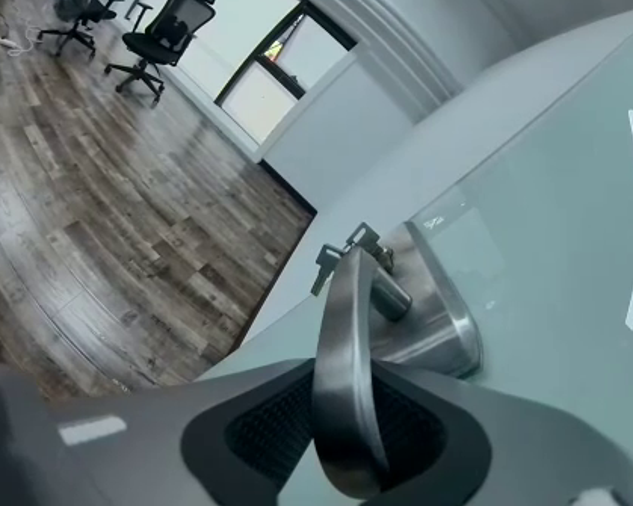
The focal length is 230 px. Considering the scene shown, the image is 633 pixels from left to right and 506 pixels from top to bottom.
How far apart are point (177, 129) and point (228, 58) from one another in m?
1.216

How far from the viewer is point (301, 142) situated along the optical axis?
2.269 m

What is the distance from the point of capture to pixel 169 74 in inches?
81.50

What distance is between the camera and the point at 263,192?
7.170 feet

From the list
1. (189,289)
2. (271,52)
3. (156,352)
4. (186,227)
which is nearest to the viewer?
(156,352)

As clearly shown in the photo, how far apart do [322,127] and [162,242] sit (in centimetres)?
183.5

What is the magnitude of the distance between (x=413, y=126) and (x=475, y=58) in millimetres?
936

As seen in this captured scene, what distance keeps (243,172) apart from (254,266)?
110.2 centimetres

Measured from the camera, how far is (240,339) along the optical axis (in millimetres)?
1115

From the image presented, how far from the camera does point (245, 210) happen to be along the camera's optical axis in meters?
1.807

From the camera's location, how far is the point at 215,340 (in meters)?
1.028

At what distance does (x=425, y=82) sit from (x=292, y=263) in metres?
2.072

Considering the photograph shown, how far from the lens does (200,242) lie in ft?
4.263

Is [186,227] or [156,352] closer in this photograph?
[156,352]

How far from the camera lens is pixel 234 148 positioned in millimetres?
2276

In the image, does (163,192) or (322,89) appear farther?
(322,89)

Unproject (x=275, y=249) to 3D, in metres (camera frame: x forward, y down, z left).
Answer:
(1.801, -0.023, 0.324)

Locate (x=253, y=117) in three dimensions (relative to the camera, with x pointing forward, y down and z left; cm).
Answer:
(238.3, -156.5, 76.3)

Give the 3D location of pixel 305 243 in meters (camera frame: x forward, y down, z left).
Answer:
(1.554, -0.062, 0.073)

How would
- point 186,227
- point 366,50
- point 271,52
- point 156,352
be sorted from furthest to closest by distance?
point 271,52 → point 366,50 → point 186,227 → point 156,352

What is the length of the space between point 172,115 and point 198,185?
0.951m

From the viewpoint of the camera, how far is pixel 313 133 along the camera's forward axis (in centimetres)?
220.0

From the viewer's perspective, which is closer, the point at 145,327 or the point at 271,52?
the point at 145,327
